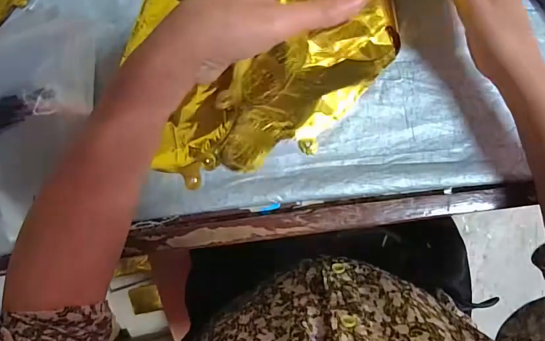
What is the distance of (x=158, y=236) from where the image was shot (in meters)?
0.345

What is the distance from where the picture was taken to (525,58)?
0.757 feet

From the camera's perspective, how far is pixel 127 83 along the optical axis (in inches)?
9.13

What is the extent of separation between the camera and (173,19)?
23.1 cm

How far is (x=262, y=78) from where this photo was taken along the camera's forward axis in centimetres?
29.7

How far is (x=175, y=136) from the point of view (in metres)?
0.352

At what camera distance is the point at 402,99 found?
0.344 metres

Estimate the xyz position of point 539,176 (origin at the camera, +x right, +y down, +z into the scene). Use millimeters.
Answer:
(213, -4, 277)

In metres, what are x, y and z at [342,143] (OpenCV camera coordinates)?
(0.060, -0.023, 0.347)

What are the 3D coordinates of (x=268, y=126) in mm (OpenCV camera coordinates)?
(-4, -36, 335)

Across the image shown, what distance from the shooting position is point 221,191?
1.140 ft

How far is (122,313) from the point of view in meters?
1.005

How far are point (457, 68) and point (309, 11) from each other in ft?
0.572
